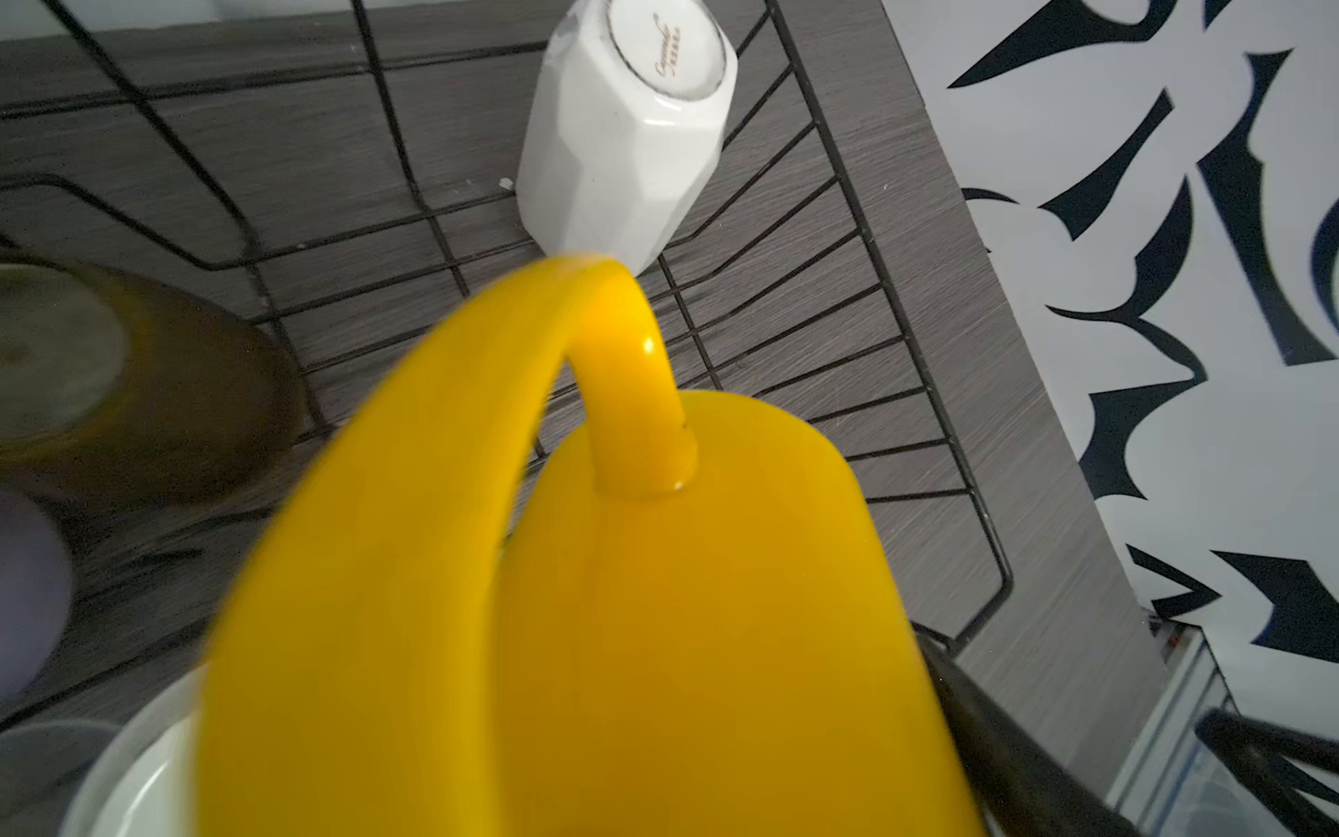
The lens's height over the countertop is 27 centimeters.
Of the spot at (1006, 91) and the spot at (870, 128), the spot at (870, 128) is lower.
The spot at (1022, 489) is 0 centimeters above the countertop.
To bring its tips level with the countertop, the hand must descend 18 centimeters.
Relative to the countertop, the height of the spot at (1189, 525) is 3 centimeters.
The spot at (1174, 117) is 12 centimeters above the countertop.
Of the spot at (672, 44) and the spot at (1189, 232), the spot at (672, 44) is higher.
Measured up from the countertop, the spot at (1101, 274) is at 4 centimeters.
